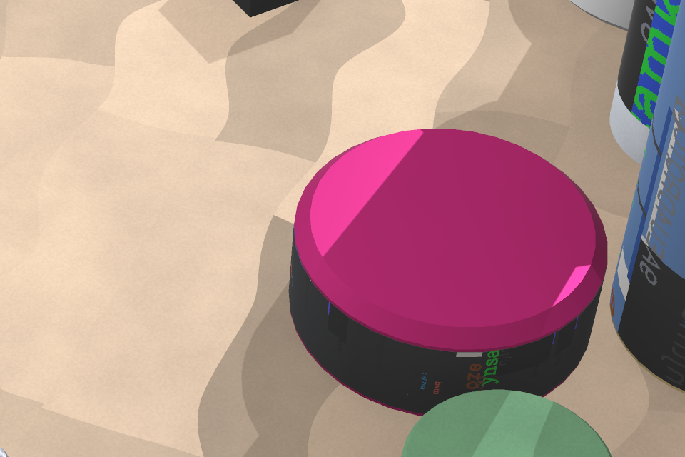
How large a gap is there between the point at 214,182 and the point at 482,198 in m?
0.091

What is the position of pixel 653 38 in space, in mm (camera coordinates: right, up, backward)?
(91, 56, -564)

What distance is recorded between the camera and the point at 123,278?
1.775 feet

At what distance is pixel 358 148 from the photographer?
535 millimetres

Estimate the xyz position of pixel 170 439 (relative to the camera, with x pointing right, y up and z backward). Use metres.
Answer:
(-0.045, -0.055, -0.500)

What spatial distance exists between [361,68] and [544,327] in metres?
0.151

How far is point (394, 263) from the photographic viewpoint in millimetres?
503

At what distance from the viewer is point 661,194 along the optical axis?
492mm

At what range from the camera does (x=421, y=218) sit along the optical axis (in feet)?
1.695

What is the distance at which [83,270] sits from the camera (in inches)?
21.34

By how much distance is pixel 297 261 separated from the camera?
1.681 ft

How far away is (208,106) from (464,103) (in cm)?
8.1

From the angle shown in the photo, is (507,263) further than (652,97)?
No

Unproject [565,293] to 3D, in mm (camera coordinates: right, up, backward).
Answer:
(58, -17, -500)

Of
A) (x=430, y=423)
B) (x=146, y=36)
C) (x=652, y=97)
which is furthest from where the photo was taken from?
(x=146, y=36)

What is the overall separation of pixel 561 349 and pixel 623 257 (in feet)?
0.118

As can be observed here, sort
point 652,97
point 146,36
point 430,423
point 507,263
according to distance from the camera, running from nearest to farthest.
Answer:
1. point 430,423
2. point 507,263
3. point 652,97
4. point 146,36

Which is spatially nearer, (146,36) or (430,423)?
(430,423)

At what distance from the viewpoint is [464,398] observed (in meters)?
0.479

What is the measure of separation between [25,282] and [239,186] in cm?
7.3

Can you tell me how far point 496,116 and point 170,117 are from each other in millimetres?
102

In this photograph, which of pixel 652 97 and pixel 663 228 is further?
pixel 652 97

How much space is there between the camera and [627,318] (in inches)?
20.66
